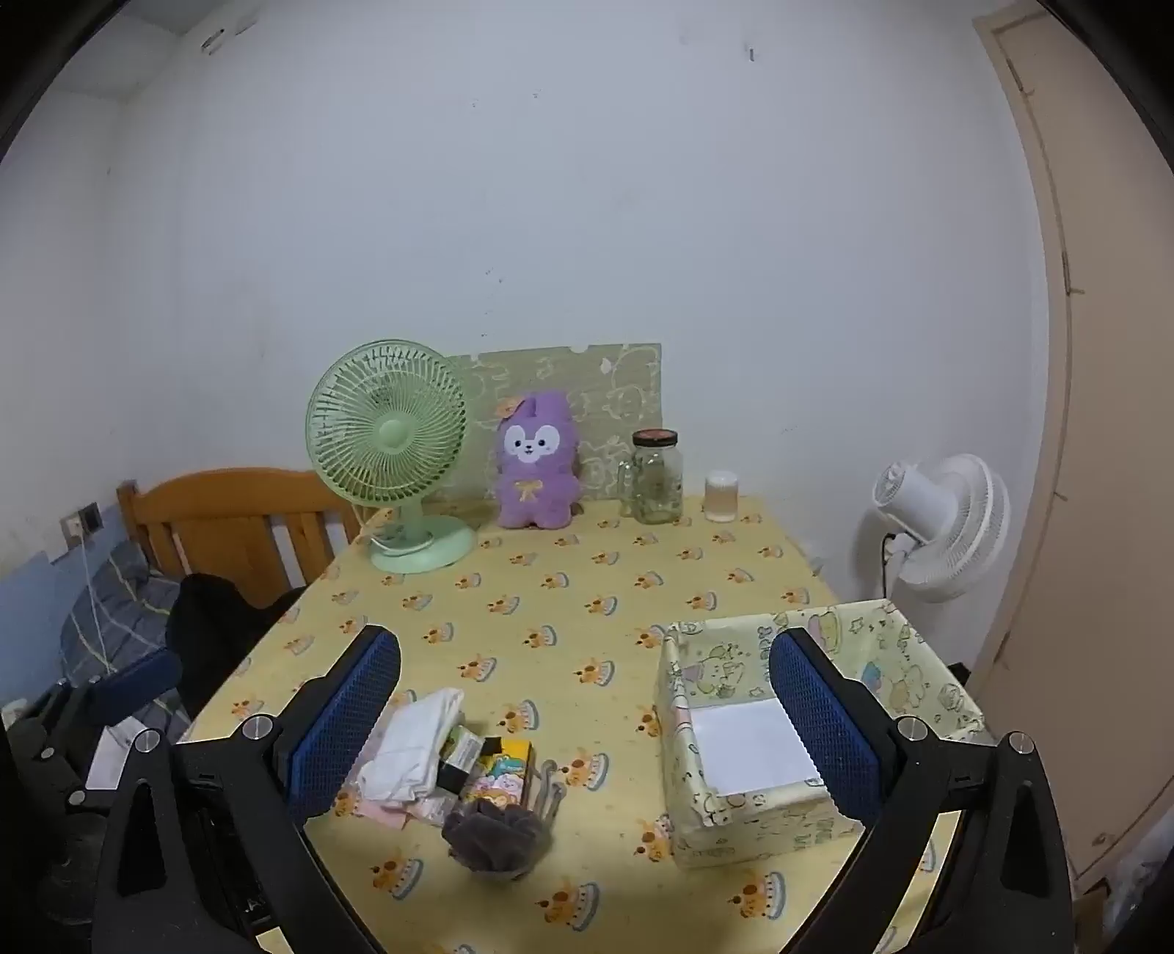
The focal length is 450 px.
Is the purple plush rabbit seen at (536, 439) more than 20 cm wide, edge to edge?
no
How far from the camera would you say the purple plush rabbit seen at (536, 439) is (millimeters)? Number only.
705
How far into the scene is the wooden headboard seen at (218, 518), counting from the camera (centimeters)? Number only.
81.7
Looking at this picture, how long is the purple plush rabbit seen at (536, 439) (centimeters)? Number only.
22.1
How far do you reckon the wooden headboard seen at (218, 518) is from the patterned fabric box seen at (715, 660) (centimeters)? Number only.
109.3
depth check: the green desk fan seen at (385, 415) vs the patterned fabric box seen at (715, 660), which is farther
green desk fan
